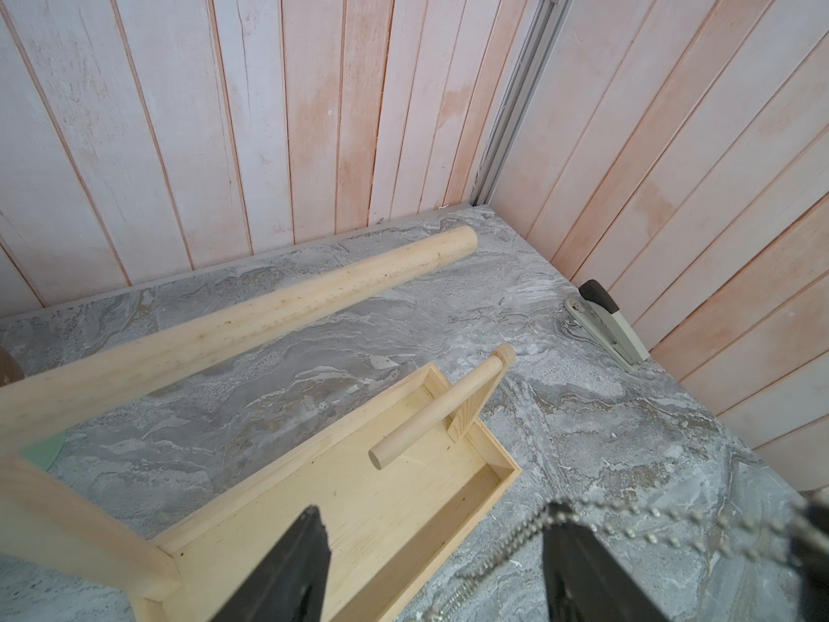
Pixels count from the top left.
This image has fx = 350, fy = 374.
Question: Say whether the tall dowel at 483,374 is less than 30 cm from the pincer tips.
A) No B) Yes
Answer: B) Yes

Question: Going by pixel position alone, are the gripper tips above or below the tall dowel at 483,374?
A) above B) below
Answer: B) below

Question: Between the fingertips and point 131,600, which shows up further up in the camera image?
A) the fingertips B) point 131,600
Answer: A) the fingertips

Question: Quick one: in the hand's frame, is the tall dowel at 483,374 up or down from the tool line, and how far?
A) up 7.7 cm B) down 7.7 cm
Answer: B) down 7.7 cm

